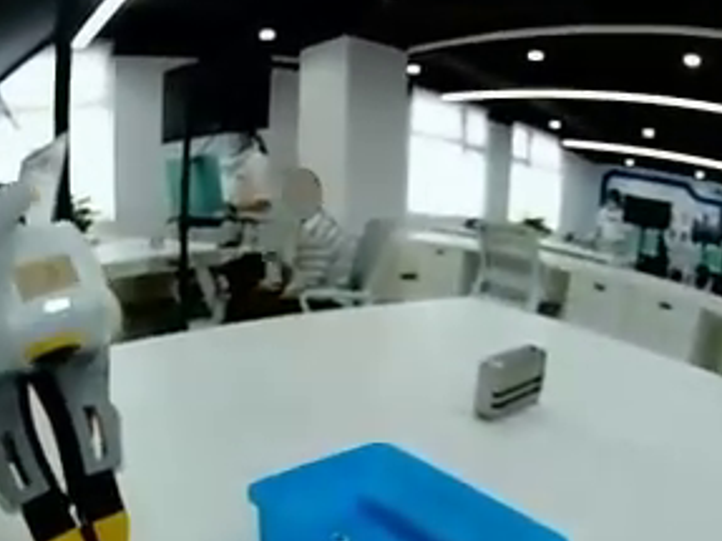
Query: I'd like the distance from the camera to the spot at pixel column 693, row 381. (in cm) Digits only.
Result: 83
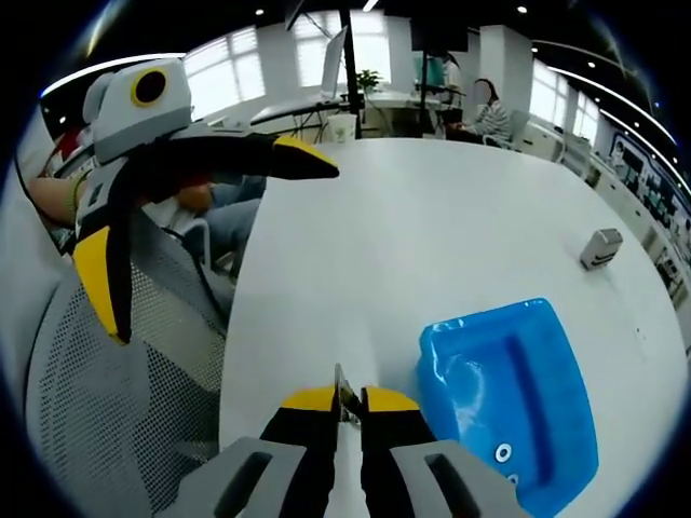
Query: I'd like the distance from the camera to the spot at pixel column 465, row 284. (in cm) Digits only.
Result: 21
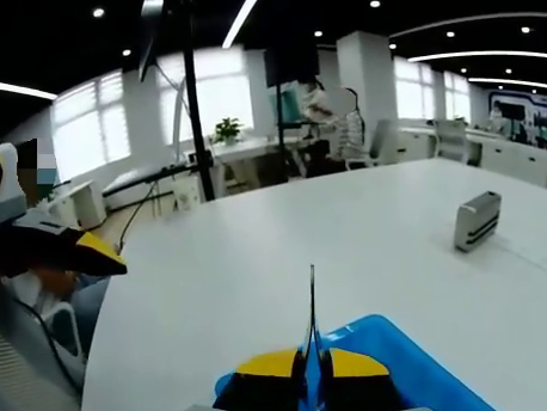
Query: I'd like the distance from the camera to the spot at pixel column 498, row 286. (in cm) Digits only.
Result: 20
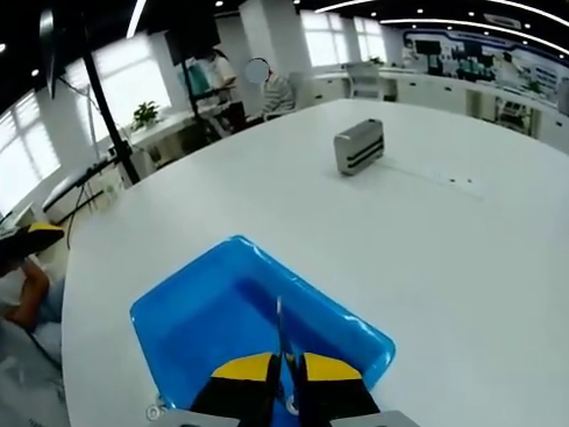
Query: I'd like the distance from the camera to the container at column 213, row 304. (in cm) Digits only.
Result: 21
